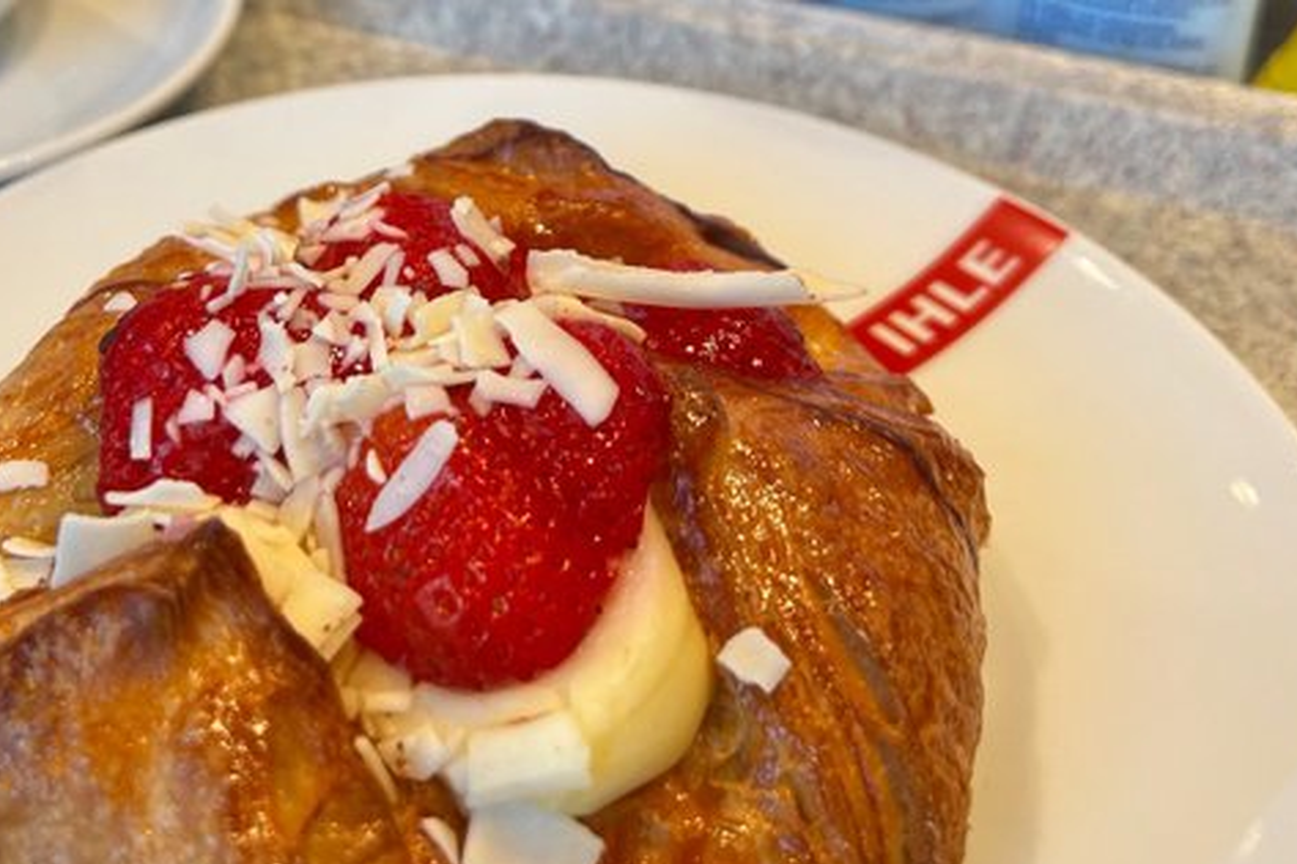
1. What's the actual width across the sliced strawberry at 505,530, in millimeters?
About 30 mm.
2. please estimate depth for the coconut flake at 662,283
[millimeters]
About 221 mm.
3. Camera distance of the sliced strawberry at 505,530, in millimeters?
About 198 mm.
